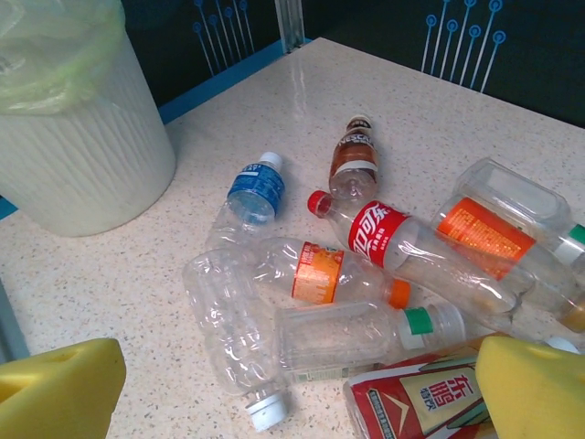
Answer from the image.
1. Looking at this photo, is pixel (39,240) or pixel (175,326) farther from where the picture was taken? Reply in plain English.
Probably pixel (39,240).
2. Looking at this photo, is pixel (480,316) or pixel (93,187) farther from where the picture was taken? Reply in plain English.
Probably pixel (93,187).
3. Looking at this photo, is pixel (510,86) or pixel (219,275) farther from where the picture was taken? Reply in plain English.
Probably pixel (510,86).
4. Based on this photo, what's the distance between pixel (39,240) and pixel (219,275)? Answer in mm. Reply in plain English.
Somewhere around 322 millimeters.
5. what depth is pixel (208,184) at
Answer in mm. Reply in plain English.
Looks like 514 millimeters.
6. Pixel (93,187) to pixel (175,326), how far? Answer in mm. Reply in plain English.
approx 195 millimeters
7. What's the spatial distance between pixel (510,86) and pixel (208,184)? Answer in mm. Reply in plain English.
Somewhere around 473 millimeters.
